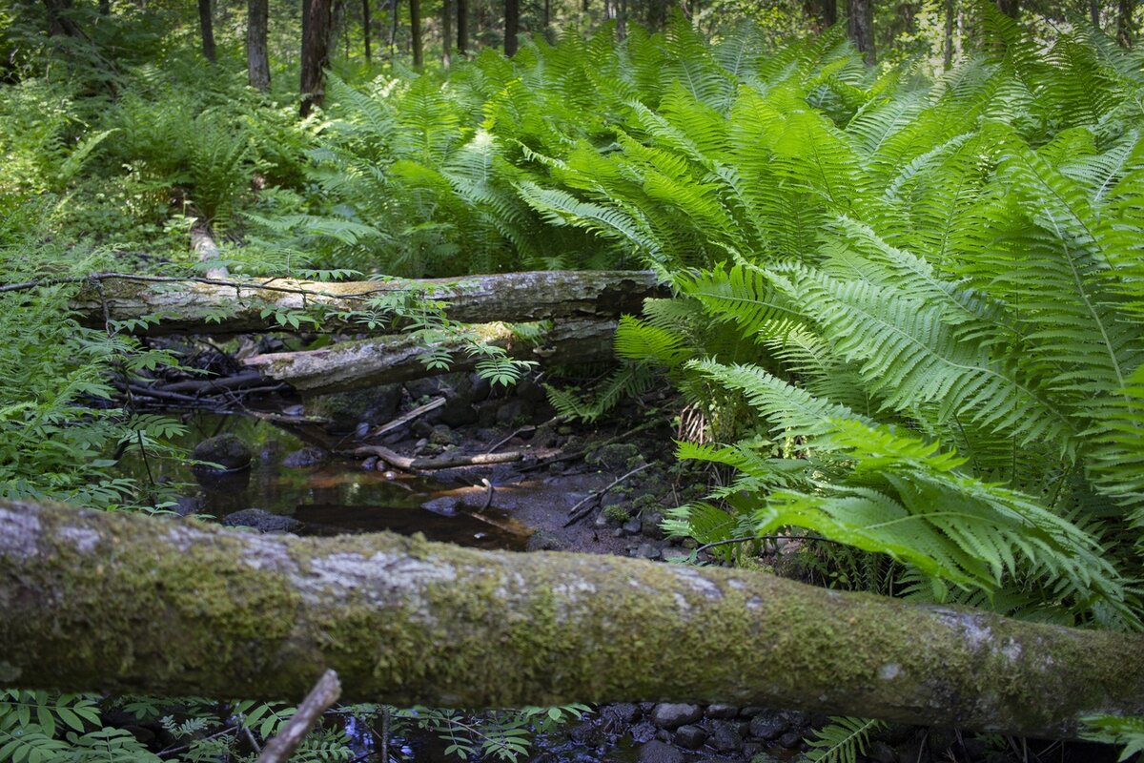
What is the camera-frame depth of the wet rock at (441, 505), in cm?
493.4
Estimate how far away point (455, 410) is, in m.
6.074
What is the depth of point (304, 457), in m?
5.699
